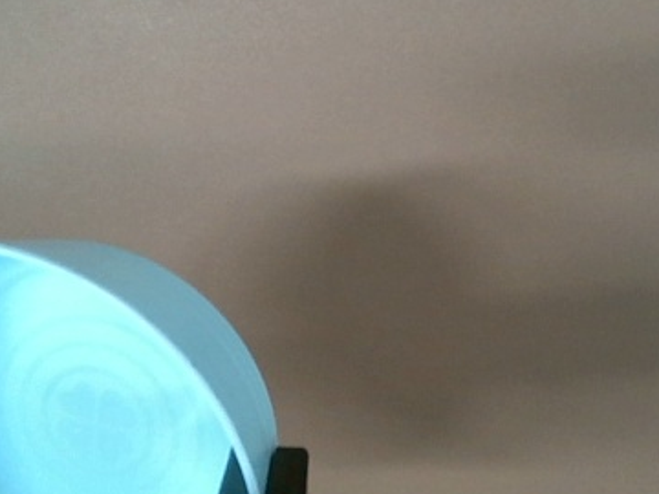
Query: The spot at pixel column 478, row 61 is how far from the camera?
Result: It's about 24.4 cm away.
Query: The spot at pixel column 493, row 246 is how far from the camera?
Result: It's about 26.3 cm away.
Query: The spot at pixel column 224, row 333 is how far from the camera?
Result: It's about 14.9 cm away.
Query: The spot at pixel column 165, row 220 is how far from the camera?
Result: It's about 28.9 cm away.
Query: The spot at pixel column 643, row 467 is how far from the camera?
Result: It's about 27.7 cm away.
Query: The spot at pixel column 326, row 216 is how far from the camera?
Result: It's about 27.3 cm away.
